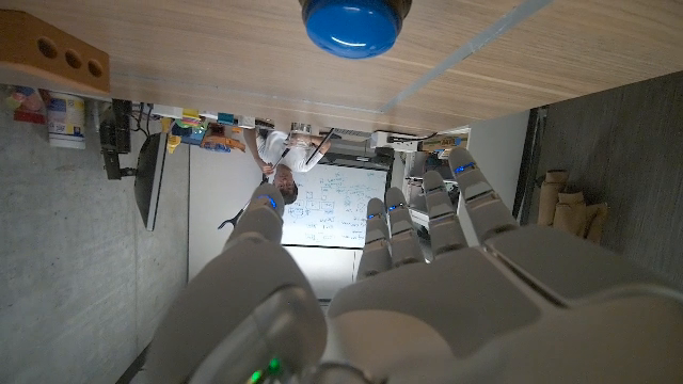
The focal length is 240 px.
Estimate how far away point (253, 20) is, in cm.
23.6
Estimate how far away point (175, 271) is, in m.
2.16
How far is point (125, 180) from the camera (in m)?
1.50
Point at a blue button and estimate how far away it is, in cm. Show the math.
Pixel: (352, 26)
Edges: (306, 29), (399, 29)
Apparent size = 399 − 306 = 93 px
True size ≈ 6.9 cm
Depth = focal length × true size / apparent size = 240 × 6.9 / 93 = 17.8 cm
